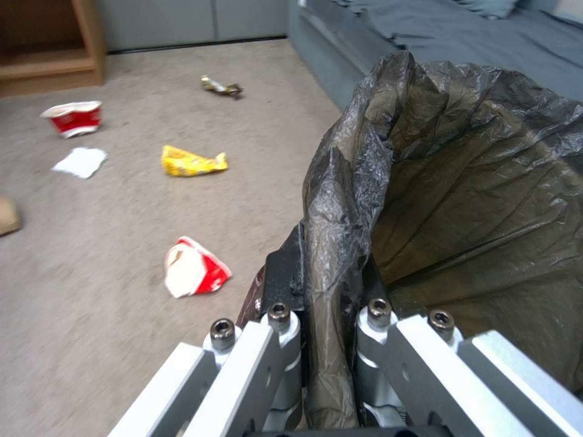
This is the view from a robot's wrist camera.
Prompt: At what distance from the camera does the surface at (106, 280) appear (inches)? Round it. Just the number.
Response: 27

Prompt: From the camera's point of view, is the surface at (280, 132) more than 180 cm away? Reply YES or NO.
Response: NO

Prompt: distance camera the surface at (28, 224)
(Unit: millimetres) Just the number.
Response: 765

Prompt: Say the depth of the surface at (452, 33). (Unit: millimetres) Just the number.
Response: 843

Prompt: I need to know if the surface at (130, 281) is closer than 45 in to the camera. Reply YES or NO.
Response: YES

